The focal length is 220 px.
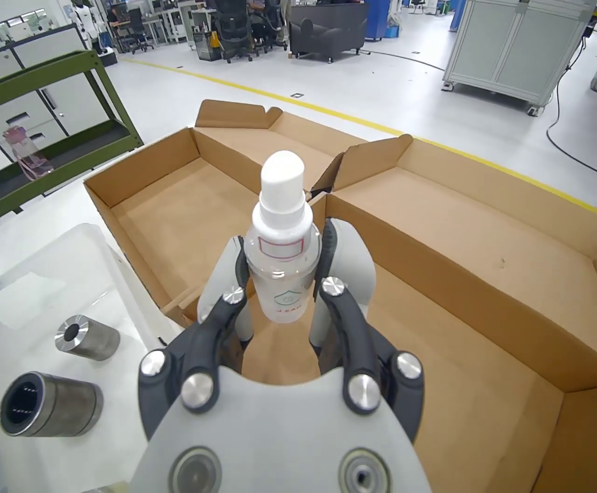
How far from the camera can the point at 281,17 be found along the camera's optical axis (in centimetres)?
314.1

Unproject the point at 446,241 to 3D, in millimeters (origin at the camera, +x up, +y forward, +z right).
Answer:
(-6, 226, 162)

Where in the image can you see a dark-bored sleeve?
[49,404]

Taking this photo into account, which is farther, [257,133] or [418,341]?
[257,133]

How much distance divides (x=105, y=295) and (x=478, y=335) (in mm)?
457

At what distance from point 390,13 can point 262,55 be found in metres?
1.974

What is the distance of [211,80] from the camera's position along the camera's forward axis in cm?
265.7

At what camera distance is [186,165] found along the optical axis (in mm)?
461

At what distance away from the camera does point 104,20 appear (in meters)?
3.639

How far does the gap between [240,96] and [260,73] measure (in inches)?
29.08

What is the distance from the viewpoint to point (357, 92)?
2040 millimetres

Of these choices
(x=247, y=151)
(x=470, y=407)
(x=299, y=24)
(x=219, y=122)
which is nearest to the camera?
(x=470, y=407)

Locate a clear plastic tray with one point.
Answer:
[70,243]

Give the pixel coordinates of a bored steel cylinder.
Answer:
[86, 337]

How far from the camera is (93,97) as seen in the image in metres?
1.404

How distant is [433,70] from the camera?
2.286 metres

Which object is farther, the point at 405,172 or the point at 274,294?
the point at 405,172

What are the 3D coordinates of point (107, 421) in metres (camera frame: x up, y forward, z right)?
(-0.188, 0.204, -0.186)

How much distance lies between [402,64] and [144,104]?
9.721 ft

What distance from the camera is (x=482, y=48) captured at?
1.511m
